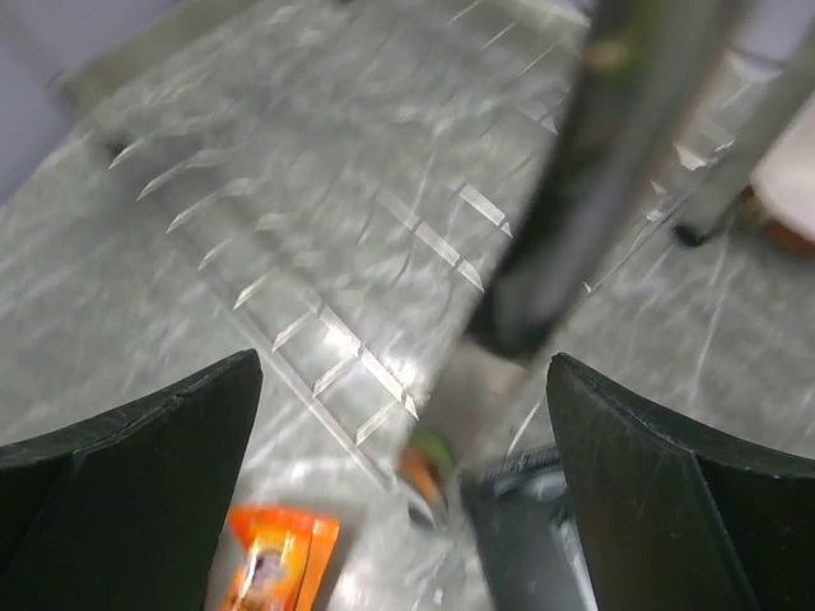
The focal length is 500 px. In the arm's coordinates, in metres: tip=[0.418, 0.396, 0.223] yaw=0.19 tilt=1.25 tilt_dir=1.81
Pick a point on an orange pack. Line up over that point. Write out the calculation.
Orange pack: pixel (287, 541)
Spot straight below the gripper: (460, 439)
Gap right in the image ≈ -0.102 m
Gap up in the image ≈ -0.062 m
Image right, in the arm's axes = (cos(yaw), sin(yaw)) = (cos(0.19), sin(0.19)) = (0.982, 0.189)
Image up, in the arm's axes = (-sin(yaw), cos(yaw)) = (-0.189, 0.982)
Move = gap right × image right + gap up × image up = -0.102 × (0.982, 0.189) + (-0.062) × (-0.189, 0.982) = (-0.088, -0.080) m
Goal = tip + move = (0.418, 0.396) + (-0.088, -0.080) = (0.330, 0.316) m
Distance to move = √((-0.088)² + (-0.080)²) = 0.119 m
Already lined up (within 0.02 m)? 0.119 ≥ 0.02, so no
